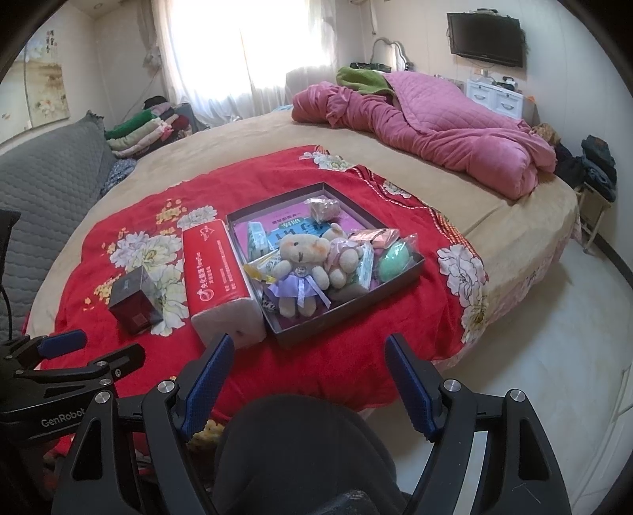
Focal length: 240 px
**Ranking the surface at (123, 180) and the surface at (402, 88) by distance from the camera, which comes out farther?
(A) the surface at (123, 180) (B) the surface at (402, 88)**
A

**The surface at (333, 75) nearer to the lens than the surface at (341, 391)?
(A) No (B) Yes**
A

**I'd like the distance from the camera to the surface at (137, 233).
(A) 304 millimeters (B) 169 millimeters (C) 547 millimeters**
C

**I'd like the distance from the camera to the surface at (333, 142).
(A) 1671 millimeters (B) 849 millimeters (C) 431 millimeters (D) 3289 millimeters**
B

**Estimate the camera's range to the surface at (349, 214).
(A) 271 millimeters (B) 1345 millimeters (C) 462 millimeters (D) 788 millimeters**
C

